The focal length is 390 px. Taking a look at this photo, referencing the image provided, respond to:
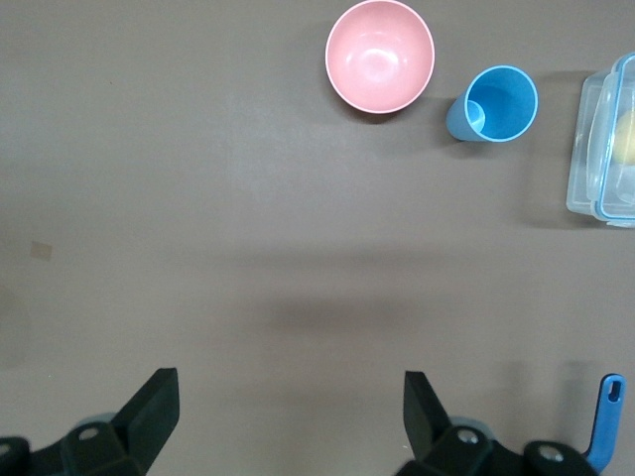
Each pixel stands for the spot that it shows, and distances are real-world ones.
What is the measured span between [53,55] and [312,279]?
0.47 meters

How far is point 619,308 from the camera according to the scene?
569 mm

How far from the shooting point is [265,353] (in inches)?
22.61

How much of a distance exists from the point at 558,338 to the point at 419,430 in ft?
1.85

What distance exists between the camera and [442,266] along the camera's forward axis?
0.56 m

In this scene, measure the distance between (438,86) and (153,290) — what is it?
1.632 ft

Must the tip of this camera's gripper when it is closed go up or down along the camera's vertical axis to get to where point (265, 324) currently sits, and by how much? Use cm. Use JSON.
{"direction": "down", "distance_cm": 6.6}

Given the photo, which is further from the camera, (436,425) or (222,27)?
(222,27)

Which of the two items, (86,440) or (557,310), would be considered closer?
(86,440)

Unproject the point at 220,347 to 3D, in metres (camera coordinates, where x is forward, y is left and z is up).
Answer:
(0.573, 0.148, -0.162)

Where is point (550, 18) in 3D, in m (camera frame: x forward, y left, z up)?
(0.515, -0.312, 0.300)

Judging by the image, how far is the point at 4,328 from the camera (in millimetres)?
567

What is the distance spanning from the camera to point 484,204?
547 mm

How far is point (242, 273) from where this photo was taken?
55.8cm

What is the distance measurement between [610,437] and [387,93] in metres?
0.54

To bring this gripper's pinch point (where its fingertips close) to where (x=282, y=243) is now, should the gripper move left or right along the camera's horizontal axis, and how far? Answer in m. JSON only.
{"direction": "left", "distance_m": 0.043}

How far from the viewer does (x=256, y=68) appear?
0.52 meters

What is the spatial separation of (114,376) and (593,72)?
0.82m

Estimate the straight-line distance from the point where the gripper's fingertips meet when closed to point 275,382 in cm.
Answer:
44.9

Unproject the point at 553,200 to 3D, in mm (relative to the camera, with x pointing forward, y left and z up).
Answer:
(548, -335, 56)

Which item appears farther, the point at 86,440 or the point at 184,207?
the point at 184,207

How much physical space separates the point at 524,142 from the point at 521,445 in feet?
1.53

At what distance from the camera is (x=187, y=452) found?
23.44 inches

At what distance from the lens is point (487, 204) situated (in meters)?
0.55

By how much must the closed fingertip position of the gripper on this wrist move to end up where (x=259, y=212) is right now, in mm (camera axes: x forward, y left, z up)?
(382, 75, 98)
